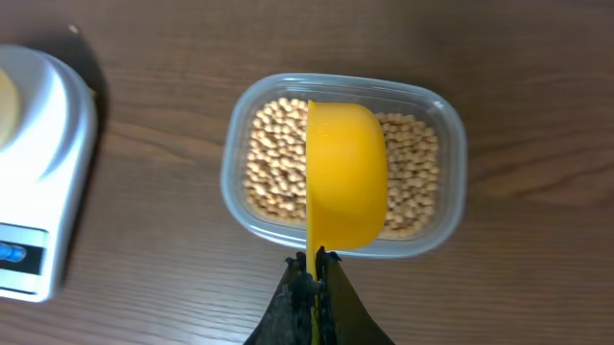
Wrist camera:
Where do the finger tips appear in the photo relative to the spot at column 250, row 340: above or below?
above

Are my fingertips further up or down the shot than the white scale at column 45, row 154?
down

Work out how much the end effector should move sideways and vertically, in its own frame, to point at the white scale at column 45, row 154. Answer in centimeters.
left 22.1 cm / down 2.5 cm

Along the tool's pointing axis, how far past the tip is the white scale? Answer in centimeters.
17.1 cm

